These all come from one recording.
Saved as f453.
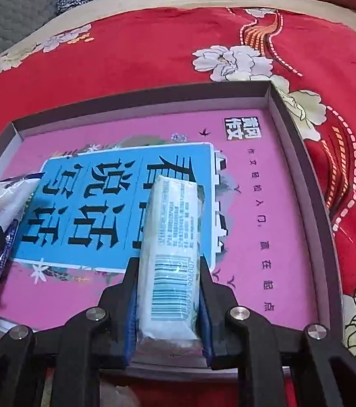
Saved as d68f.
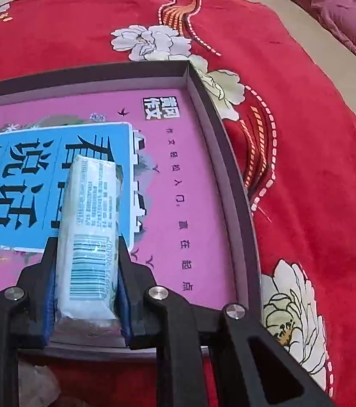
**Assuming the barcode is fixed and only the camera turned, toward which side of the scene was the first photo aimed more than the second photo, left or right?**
left

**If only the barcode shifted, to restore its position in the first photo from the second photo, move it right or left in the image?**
right

